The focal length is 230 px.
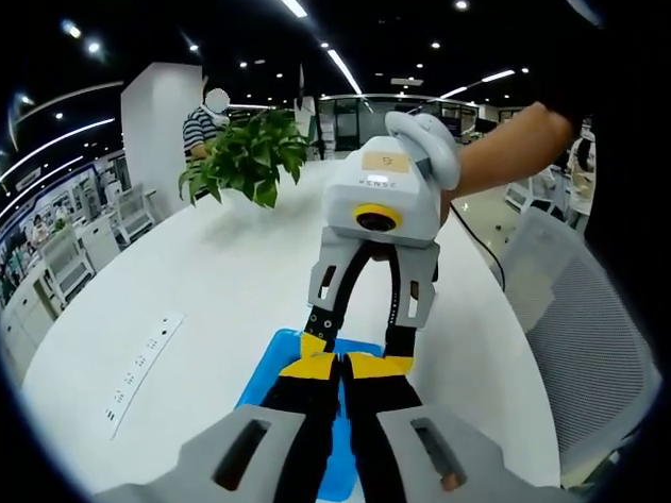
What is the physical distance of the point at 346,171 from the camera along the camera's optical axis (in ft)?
0.375

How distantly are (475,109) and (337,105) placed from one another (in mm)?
3936

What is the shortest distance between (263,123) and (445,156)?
634 mm

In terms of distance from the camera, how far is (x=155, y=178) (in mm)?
2105

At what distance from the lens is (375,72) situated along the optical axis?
151.72 inches

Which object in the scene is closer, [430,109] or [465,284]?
[465,284]

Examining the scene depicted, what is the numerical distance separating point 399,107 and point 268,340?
6428mm

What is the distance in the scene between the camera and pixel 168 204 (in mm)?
2353

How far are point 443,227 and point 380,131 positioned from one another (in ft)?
19.280

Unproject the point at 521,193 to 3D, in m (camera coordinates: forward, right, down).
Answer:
(1.564, 1.793, -0.570)

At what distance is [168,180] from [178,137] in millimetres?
618

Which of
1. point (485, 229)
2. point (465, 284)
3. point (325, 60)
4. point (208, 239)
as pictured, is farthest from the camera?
point (325, 60)

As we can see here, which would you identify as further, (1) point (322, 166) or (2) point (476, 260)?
(1) point (322, 166)

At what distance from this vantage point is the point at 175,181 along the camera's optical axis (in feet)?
7.844

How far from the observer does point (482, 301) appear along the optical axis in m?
0.318

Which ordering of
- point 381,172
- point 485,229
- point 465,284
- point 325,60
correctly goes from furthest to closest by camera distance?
point 325,60 → point 485,229 → point 465,284 → point 381,172

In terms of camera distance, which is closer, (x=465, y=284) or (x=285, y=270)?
(x=465, y=284)

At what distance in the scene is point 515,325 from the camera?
259 mm

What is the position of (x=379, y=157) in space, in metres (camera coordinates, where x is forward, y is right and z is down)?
(0.114, 0.024, -0.051)

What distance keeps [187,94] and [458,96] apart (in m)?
6.070

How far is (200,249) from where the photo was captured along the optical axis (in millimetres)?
554

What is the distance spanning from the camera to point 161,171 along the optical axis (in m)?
2.146

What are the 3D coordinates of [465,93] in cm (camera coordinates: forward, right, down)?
(395.4, 328.9, -406.6)
